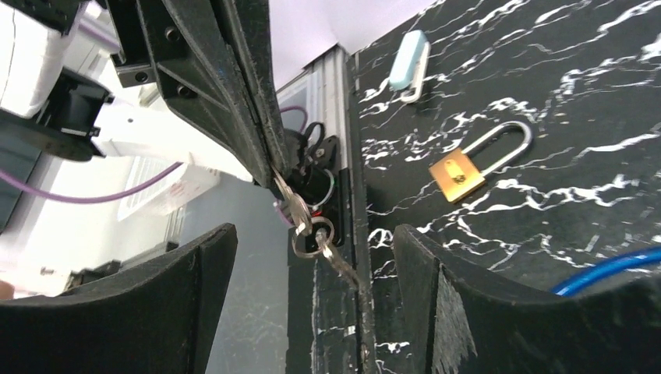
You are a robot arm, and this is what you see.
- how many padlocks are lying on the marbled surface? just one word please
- one
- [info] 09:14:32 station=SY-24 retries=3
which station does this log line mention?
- the log line gives the station as SY-24.
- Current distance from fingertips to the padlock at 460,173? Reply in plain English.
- The fingertips are 11.6 in from the padlock at 460,173.
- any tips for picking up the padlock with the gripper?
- close the fingers on opposite sides of its body and lift it straight up.
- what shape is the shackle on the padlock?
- it's a long, narrow u shape.
